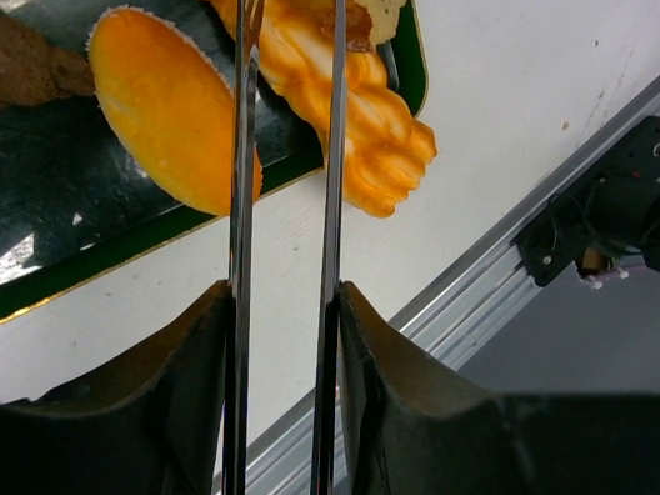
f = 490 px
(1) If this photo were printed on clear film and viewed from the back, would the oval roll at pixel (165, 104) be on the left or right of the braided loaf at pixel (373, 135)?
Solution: right
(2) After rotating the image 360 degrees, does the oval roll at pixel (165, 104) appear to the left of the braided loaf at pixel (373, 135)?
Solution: yes
